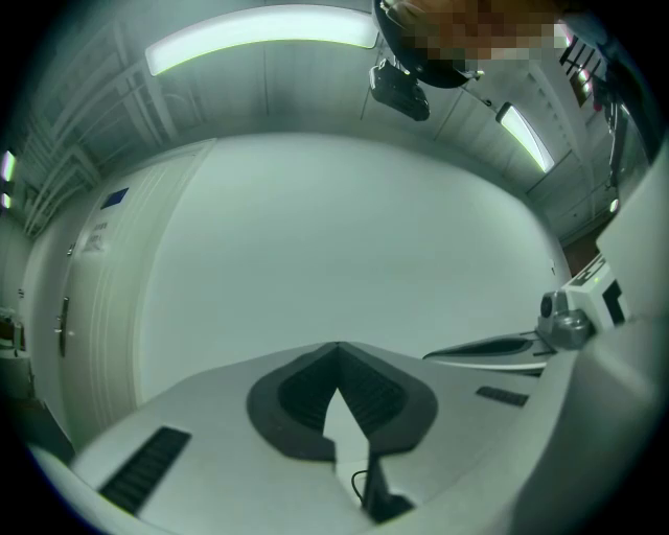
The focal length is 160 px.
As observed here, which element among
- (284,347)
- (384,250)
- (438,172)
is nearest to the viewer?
(284,347)

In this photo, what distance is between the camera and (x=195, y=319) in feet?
1.045

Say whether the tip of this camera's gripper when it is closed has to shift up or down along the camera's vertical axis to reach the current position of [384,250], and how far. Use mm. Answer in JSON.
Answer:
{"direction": "up", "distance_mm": 104}

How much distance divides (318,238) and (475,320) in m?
0.608

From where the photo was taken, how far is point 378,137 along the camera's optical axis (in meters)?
0.757

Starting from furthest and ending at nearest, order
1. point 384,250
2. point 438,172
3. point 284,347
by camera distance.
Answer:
point 438,172
point 384,250
point 284,347

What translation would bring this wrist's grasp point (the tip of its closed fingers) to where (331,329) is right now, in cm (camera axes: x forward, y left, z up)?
(26.3, 1.6, -10.3)

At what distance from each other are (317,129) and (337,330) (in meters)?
1.004

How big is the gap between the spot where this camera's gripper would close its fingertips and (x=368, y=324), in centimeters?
30.7

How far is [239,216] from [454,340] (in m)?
0.786

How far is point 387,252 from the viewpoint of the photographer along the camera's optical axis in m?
0.475

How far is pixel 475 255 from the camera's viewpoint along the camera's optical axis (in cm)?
52.5

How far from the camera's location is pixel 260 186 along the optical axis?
505 mm

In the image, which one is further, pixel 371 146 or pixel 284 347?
pixel 371 146

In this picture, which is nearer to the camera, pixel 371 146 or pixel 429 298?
pixel 429 298

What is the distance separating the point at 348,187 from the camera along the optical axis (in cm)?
55.6

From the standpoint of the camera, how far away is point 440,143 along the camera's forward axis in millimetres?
900

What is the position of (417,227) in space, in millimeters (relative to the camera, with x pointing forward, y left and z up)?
(529, -301, 143)

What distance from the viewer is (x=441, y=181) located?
66.6cm

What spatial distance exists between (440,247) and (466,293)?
19.2 cm

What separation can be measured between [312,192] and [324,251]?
23.6 cm

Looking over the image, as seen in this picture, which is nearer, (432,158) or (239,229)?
(239,229)

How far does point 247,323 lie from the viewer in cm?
34.4

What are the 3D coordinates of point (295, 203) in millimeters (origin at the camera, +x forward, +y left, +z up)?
(496, 132, 211)

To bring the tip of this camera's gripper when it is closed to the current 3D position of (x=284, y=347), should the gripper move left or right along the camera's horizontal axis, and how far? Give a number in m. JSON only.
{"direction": "left", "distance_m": 0.127}

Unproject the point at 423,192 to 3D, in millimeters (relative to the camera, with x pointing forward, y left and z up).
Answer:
(607, -392, 326)

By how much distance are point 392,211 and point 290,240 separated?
375mm
